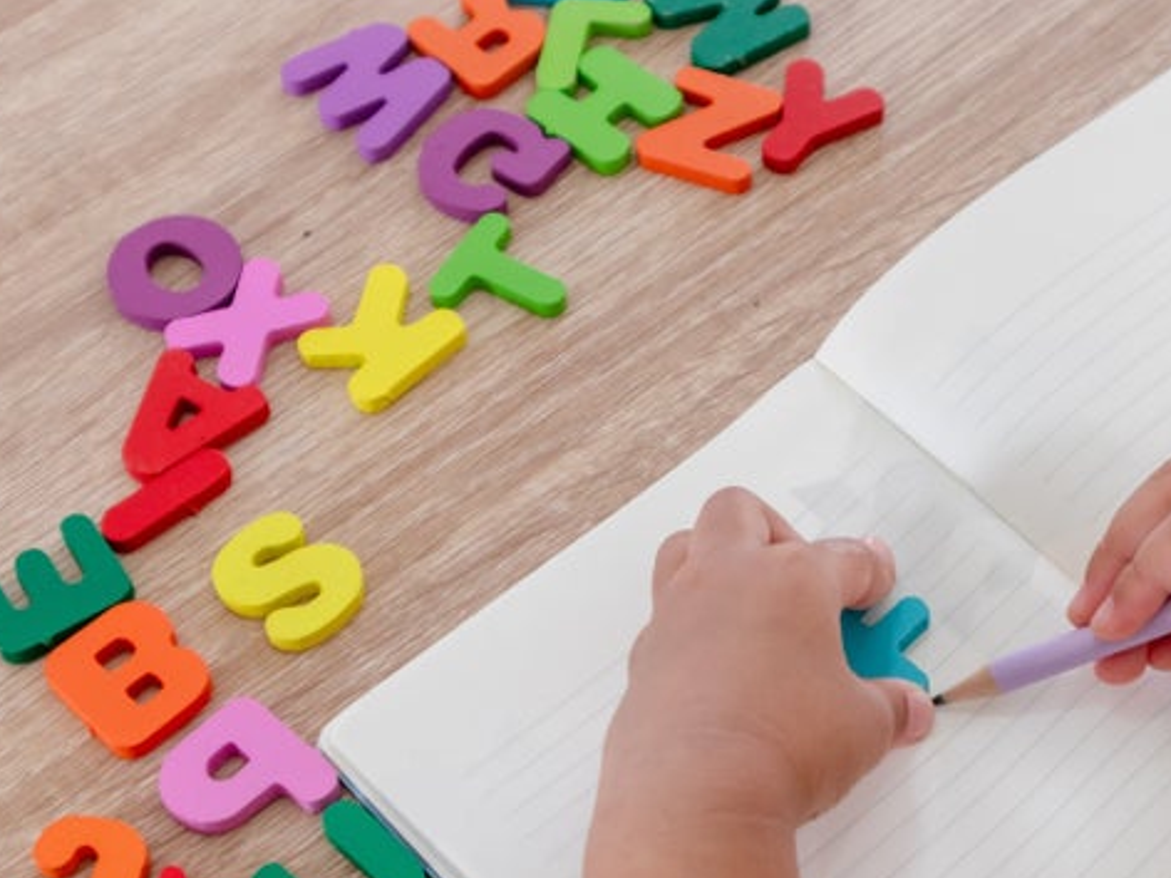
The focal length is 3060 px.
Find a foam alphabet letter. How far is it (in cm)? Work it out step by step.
Position in the image: (251, 777)
Edges: (160, 780), (328, 762)
Size in the image = √((328 - 160)² + (780 - 762)²) = 169 px
Actual size ≈ 3.9 cm
Distance from the camera = focal length × actual size / size in the image = 3060 × 3.9 / 169 = 70.6 cm
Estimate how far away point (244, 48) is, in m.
0.82
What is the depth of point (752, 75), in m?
0.81
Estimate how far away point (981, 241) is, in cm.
74.9
